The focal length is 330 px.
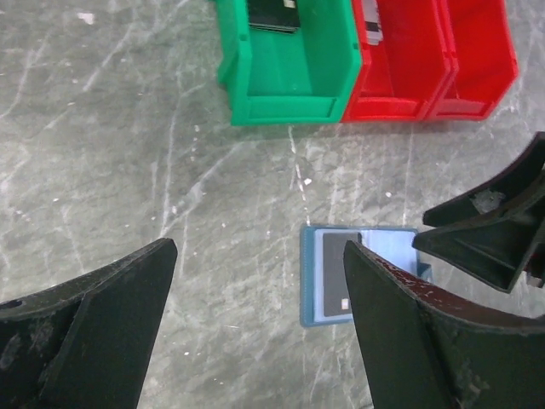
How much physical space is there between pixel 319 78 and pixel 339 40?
0.05 metres

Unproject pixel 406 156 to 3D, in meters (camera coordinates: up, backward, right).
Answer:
(0.065, -0.427, 0.173)

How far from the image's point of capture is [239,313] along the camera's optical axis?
1.057 feet

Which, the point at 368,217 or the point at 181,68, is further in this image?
the point at 368,217

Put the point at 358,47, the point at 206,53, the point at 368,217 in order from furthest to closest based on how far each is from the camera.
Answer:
the point at 368,217 → the point at 206,53 → the point at 358,47

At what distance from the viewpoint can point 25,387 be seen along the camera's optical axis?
6.8cm

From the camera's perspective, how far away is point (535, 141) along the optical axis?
0.26 metres

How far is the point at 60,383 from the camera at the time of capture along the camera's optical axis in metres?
0.08

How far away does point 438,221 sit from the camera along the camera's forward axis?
323mm

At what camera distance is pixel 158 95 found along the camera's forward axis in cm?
31.5

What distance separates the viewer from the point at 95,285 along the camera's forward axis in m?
0.10

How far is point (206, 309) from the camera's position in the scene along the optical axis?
1.019 ft

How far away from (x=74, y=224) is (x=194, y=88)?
16.8 cm

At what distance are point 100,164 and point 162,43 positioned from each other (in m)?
0.13

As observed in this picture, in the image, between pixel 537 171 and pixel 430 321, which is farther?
pixel 537 171

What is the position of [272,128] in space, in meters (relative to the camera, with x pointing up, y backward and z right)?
(0.084, -0.358, 0.001)

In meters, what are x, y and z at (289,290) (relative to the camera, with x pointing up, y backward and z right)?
(-0.086, -0.344, 0.018)

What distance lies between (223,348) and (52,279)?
159mm

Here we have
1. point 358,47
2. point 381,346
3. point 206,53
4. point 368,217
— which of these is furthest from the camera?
point 368,217

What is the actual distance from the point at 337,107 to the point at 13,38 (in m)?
0.29

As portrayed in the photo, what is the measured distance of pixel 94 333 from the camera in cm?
9.1

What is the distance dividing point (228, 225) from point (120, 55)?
18.7cm

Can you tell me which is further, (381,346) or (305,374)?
(305,374)
